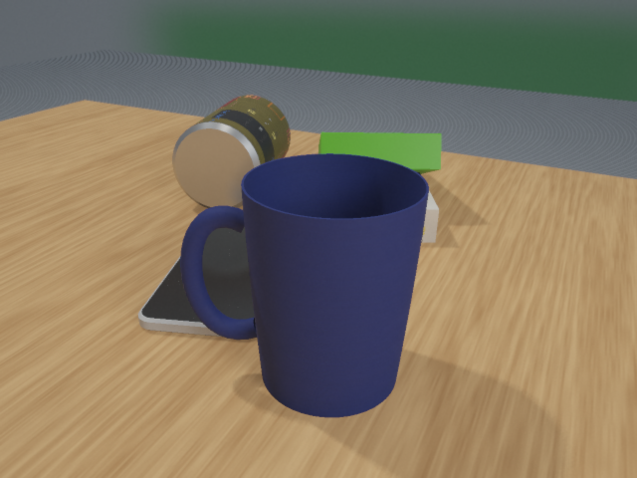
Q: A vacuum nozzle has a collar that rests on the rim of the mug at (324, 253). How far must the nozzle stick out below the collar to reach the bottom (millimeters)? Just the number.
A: 99
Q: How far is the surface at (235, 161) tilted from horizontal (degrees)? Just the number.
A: 90
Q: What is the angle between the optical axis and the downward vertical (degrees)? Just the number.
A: 64
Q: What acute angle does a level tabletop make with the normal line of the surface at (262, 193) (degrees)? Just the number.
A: 2
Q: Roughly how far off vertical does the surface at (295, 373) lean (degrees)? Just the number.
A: 4
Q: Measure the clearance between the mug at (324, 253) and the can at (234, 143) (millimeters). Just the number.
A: 163
